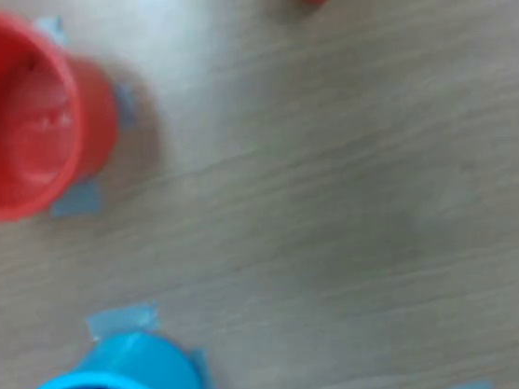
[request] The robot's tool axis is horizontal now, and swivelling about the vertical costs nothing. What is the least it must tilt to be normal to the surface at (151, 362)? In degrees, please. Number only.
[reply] 7
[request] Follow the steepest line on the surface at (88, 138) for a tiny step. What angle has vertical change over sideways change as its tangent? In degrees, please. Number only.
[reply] 85
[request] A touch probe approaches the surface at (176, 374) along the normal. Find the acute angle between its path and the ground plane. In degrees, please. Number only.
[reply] 5
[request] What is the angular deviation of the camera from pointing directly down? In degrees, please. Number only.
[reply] 11
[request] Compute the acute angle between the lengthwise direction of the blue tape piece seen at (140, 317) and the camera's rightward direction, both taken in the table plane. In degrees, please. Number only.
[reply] 11
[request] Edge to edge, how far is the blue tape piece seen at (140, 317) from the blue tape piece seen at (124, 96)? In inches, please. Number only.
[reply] 4.3
